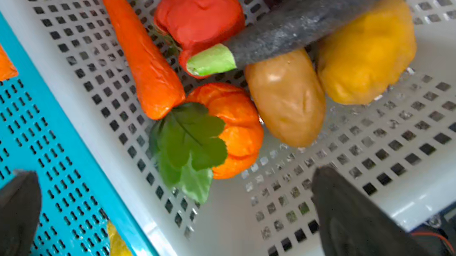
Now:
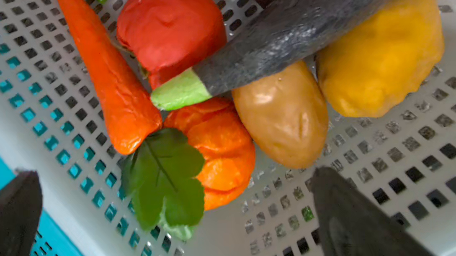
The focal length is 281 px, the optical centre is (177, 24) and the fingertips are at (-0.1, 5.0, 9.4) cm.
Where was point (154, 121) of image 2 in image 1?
[181, 94]
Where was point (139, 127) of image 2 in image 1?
[169, 96]
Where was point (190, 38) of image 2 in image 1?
[219, 22]
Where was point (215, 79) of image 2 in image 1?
[240, 50]
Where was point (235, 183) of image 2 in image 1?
[247, 151]
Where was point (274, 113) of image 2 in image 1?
[283, 89]
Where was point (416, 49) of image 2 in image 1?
[395, 44]
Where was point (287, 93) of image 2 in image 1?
[294, 74]
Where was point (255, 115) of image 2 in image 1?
[267, 92]
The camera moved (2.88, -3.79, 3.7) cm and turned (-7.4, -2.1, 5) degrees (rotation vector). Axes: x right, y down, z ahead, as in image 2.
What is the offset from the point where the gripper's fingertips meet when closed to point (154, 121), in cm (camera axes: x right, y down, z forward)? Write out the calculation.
Match in image 1: (181, 94)
Lens distortion: small
Without the rotation = (181, 94) rotated by (7.4, 2.1, -5) degrees = (195, 56)
Shift in y = 56 - 121 = -65 px
Pixels from centre = 56 - 24 = 32 px
Depth = (focal length * move down - pixels from centre * move ahead) / shift = (281 * (-3.79) - 32 * 3.7) / (-65) = (-1064.99 - 118.4) / (-65) = -1183.39 / (-65) = 18.2 cm
Right of the camera ~ -1.5 cm
Down from the camera ~ 5.9 cm
From the fingertips = (right, down, depth) - fingertips = (-1.5, 5.9, 18.2) - (-0.1, 5.0, 9.4) = (-1.4, 0.9, 8.8) cm
Between the fingers? no
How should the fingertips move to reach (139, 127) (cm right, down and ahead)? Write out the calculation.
Match in image 1: (169, 96)
Lens distortion: small
Without the rotation = (169, 96) rotated by (7.4, 2.1, -5) degrees = (184, 58)
Shift in y = 58 - 127 = -69 px
Pixels from centre = 58 - 24 = 34 px
Depth = (focal length * move down - pixels from centre * move ahead) / shift = (281 * (-3.79) - 34 * 3.7) / (-69) = (-1064.99 - 125.8) / (-69) = -1190.79 / (-69) = 17.3 cm
Right of the camera ~ -2.3 cm
Down from the camera ~ 6.0 cm
From the fingertips = (right, down, depth) - fingertips = (-2.3, 6.0, 17.3) - (-0.1, 5.0, 9.4) = (-2.2, 1.0, 7.9) cm
Between the fingers? no
